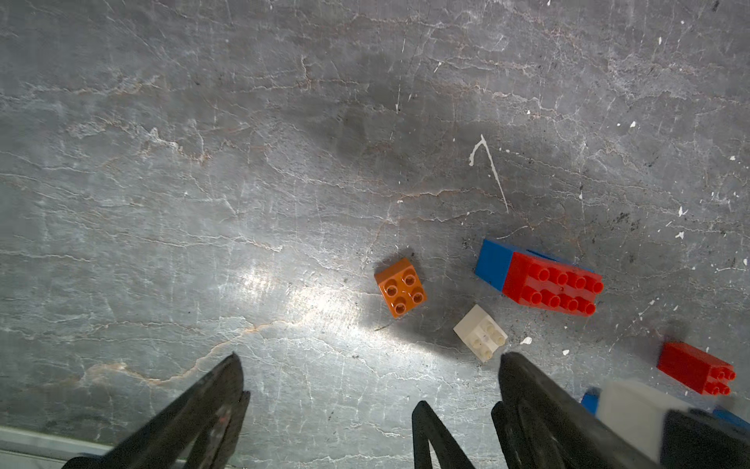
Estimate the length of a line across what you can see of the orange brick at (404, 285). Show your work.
Real size ~ 3.0 cm
Edges: (383, 296), (418, 279)
Apparent size = sqrt((418 - 383)**2 + (296 - 279)**2) = 39 px
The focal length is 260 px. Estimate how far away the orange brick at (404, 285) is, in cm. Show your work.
Depth = focal length * real size / apparent size = 260 * 3.0 / 39 = 20.0 cm
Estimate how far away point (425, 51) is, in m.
0.200
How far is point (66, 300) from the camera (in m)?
0.184
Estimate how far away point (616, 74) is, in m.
0.232
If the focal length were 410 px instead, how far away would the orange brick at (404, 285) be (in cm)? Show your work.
Depth = focal length * real size / apparent size = 410 * 3.0 / 39 = 31.5 cm
